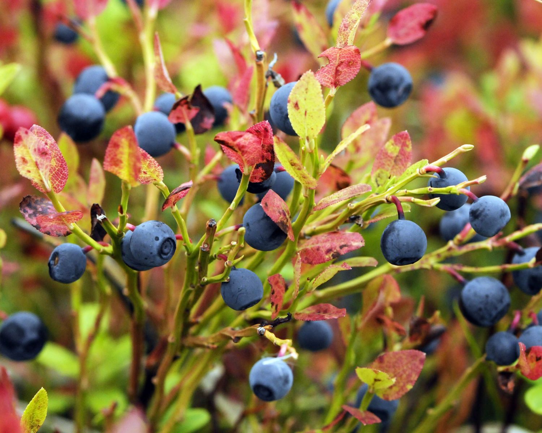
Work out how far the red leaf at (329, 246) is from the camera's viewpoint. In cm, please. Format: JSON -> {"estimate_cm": 15.3}
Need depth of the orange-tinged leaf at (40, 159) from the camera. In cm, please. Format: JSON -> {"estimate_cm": 14.3}
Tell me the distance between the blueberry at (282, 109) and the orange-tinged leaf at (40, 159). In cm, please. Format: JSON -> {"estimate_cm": 4.4}
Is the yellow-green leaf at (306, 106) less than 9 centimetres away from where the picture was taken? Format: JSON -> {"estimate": false}
